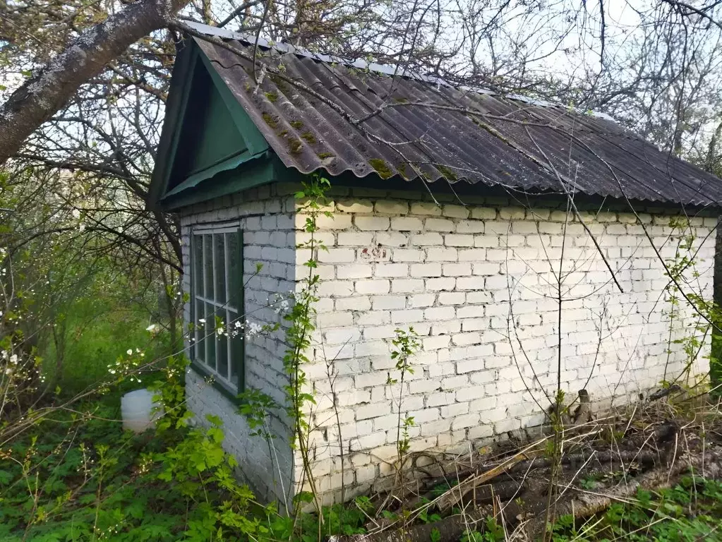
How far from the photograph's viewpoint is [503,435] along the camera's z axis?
12.9ft

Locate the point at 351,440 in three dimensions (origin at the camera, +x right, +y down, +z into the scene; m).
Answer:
(-0.07, 1.22, 3.25)

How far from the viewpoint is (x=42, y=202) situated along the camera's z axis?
21.1ft

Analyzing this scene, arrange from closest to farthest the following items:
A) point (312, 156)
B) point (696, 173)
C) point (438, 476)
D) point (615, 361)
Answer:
point (312, 156), point (438, 476), point (615, 361), point (696, 173)

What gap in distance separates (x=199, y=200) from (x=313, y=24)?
3498 millimetres

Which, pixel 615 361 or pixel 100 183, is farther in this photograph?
pixel 100 183

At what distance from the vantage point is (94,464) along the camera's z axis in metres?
4.51

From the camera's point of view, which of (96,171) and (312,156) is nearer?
(312,156)

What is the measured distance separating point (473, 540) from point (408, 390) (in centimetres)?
106

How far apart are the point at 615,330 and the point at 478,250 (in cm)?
194

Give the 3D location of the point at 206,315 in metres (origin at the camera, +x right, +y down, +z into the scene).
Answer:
(-1.61, 0.46, 4.68)

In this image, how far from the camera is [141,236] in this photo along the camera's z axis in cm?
773

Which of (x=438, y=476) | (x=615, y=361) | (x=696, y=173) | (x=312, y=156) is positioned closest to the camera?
(x=312, y=156)

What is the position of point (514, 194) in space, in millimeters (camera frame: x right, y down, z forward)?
(1240, -620, 3648)

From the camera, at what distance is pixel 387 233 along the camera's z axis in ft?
10.7

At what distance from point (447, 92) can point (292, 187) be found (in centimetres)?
312

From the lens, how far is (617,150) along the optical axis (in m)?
5.41

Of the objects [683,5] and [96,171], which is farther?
[96,171]

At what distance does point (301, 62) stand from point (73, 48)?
2102mm

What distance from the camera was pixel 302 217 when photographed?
9.87ft

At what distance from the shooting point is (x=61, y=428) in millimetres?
5695

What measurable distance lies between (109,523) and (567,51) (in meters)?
4.81

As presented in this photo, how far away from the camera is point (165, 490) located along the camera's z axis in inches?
159
